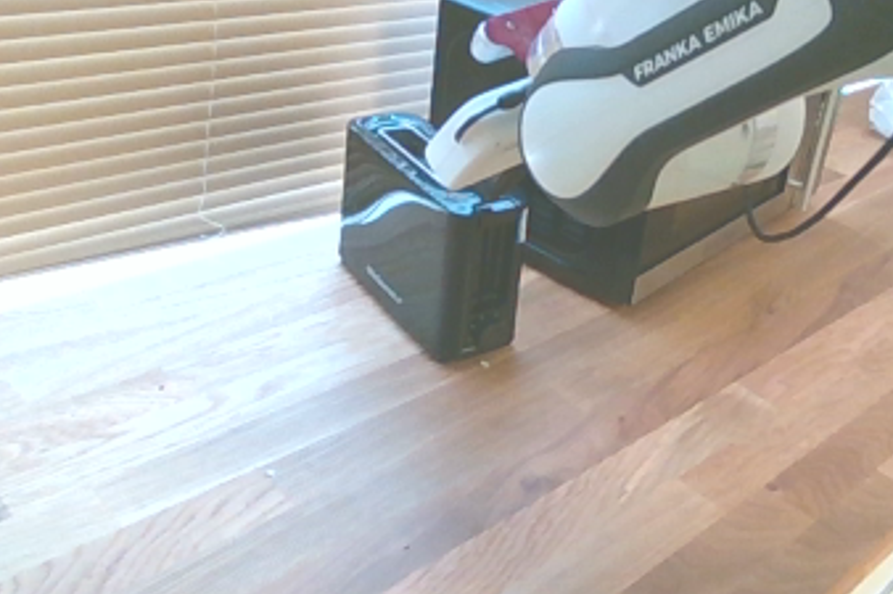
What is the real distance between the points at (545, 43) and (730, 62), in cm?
23.3
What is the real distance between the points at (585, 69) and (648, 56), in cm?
4.5
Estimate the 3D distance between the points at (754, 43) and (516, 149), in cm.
29.0
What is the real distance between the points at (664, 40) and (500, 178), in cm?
32.7
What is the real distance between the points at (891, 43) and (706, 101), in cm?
9.2
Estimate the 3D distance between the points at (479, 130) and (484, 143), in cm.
0.9
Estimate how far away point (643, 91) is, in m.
0.524
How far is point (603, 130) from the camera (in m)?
0.542
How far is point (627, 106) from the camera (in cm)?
53.2
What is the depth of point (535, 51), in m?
0.710
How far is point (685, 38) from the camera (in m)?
0.502
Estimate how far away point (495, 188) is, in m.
0.832
